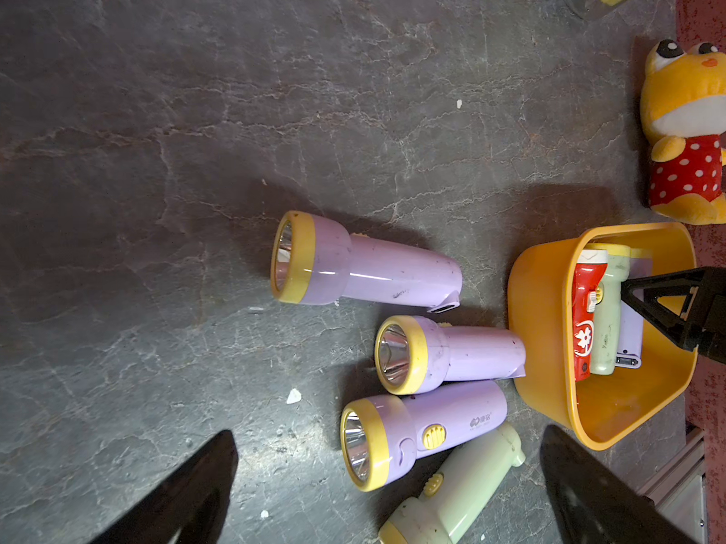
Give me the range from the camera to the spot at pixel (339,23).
7.9 inches.
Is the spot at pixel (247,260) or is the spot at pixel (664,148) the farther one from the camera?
The spot at pixel (664,148).
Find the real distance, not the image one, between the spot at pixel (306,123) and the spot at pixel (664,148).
16.8 inches.
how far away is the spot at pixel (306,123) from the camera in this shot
7.6 inches.
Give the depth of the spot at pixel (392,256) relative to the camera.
7.0 inches.
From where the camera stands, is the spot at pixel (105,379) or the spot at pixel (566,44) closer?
The spot at pixel (105,379).
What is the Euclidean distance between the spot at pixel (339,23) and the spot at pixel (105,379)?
9.1 inches.
